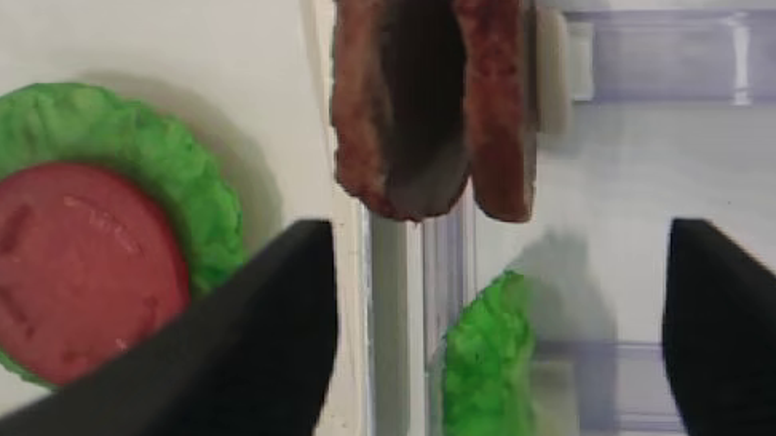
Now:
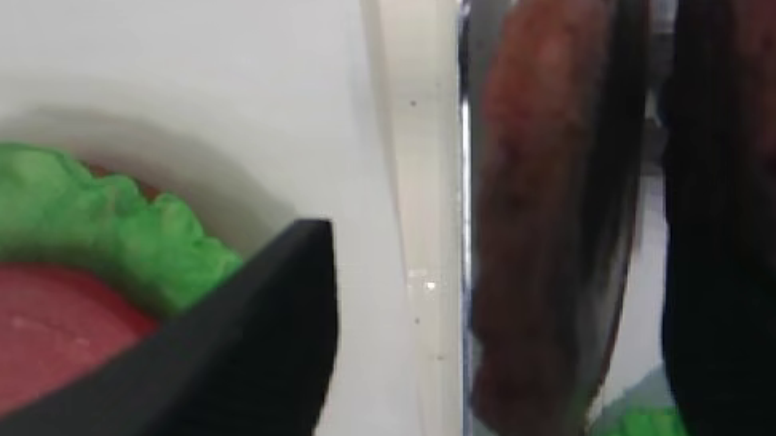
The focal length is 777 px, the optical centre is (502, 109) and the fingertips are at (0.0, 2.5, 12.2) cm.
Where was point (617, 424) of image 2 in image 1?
[481, 294]
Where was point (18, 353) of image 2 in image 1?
[67, 224]
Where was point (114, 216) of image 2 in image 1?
[134, 129]
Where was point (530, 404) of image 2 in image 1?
[360, 162]
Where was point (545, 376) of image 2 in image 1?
[367, 142]
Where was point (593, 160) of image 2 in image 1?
[394, 29]
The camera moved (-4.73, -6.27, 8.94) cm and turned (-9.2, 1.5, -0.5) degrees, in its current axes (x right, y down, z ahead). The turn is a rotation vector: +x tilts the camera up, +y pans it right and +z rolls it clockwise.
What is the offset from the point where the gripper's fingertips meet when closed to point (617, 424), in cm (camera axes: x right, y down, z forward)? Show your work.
In image 1: (481, 294)
Lens distortion: small
With the camera's turn undone = (481, 294) rotated by (9.2, -1.5, 0.5) degrees = (460, 166)
Parallax in y = 166 − 424 = -258 px
Pixels from centre = 166 − 109 = 57 px
Depth = (focal length × move down − pixels from centre × move ahead) / parallax = (777 × (-6.27) − 57 × 8.94) / (-258) = (-4871.79 − 509.58) / (-258) = -5381.37 / (-258) = 20.9 cm
Right of the camera = (x − centre x) × depth / focal length = (617 − 502) × 20.9 / 777 = 3.1 cm
Down from the camera = (y − centre y) × depth / focal length = (424 − 109) × 20.9 / 777 = 8.5 cm
From the fingertips = (right, down, depth) − fingertips = (3.1, 8.5, 20.9) − (0.0, 2.5, 12.2) = (3.1, 6.0, 8.7) cm
Is that point where the fingertips would close? no
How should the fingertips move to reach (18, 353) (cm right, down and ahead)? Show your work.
In image 1: (67, 224)
Lens distortion: small
With the camera's turn undone = (67, 224) rotated by (9.2, -1.5, 0.5) degrees = (44, 95)
Parallax in y = 95 − 353 = -258 px
Pixels from centre = 95 − 109 = -14 px
Depth = (focal length × move down − pixels from centre × move ahead) / parallax = (777 × (-6.27) − (-14) × 8.94) / (-258) = (-4871.79 − (-125.16)) / (-258) = -4746.63 / (-258) = 18.4 cm
Right of the camera ≈ -11.3 cm
Down from the camera ≈ 5.7 cm
From the fingertips = (right, down, depth) − fingertips = (-11.3, 5.7, 18.4) − (0.0, 2.5, 12.2) = (-11.3, 3.2, 6.2) cm
Is that point where the fingertips would close? no
